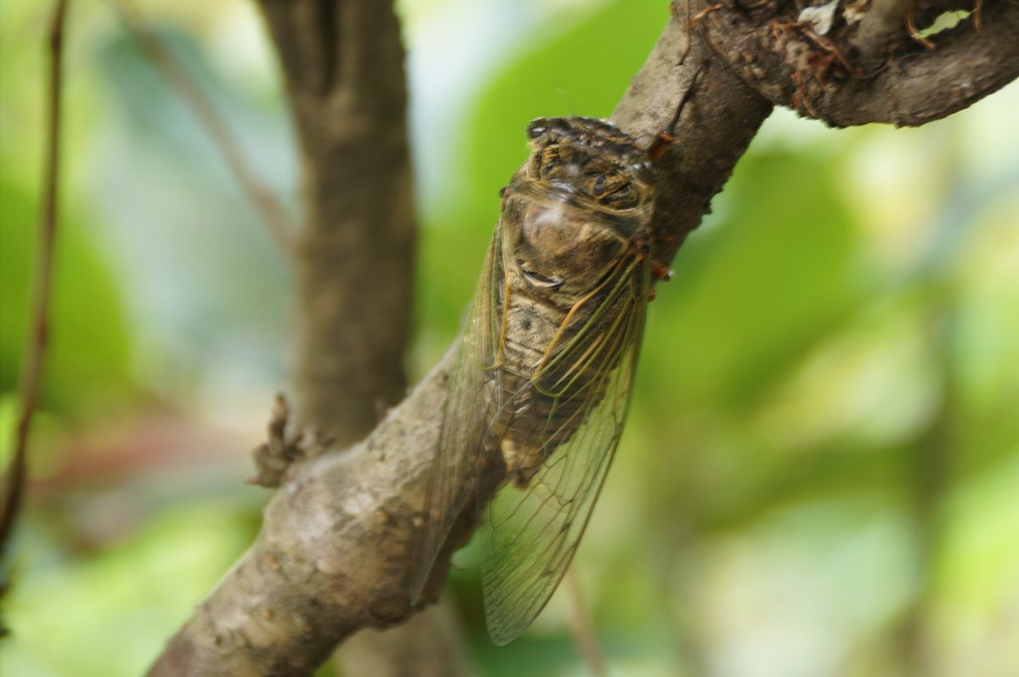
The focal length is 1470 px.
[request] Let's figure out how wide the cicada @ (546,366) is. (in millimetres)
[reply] roughly 12 mm
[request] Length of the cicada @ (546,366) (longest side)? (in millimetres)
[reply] roughly 37 mm
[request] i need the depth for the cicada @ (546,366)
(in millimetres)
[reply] roughly 104 mm
